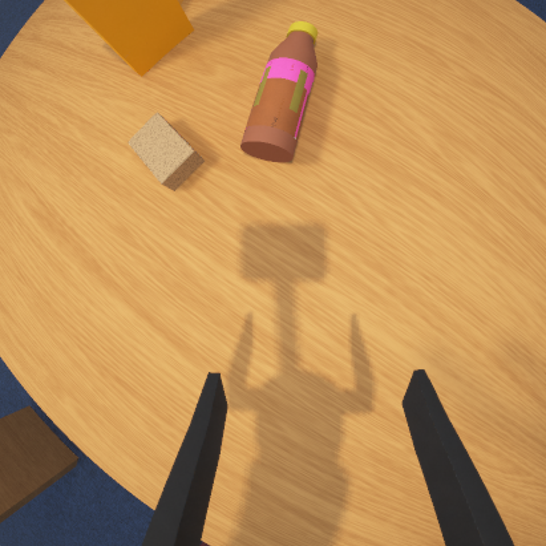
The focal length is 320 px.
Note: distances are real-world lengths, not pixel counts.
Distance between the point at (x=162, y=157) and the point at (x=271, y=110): 0.111 meters
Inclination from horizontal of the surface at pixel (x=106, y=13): 90 deg
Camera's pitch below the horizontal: 81 deg
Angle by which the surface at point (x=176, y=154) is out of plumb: 89 deg
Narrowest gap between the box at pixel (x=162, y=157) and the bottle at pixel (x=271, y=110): 0.043 meters
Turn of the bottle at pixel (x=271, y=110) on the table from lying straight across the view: 77 deg
